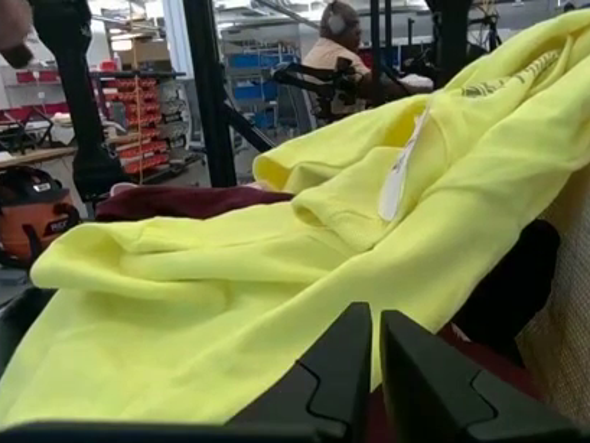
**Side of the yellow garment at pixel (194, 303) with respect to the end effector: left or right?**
Left for the yellow garment at pixel (194, 303).

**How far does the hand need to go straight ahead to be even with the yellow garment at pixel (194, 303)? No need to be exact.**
9 cm.

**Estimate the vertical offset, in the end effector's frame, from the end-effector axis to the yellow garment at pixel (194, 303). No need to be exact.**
You'd move 3 cm down.

